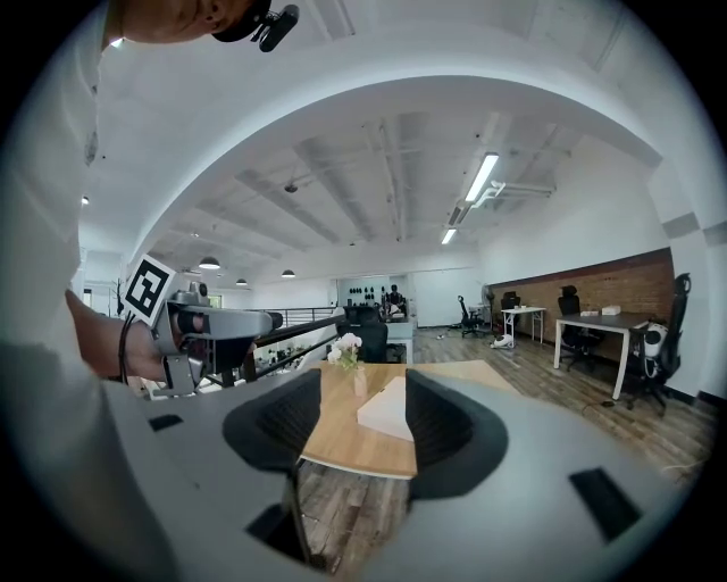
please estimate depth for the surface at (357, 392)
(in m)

0.72 m

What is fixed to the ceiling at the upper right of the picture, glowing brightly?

A long tube-style light

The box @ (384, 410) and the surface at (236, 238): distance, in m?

6.46 m

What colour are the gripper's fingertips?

The gripper's fingertips are black.

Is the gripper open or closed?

The gripper is open, with a gap between its two fingers.

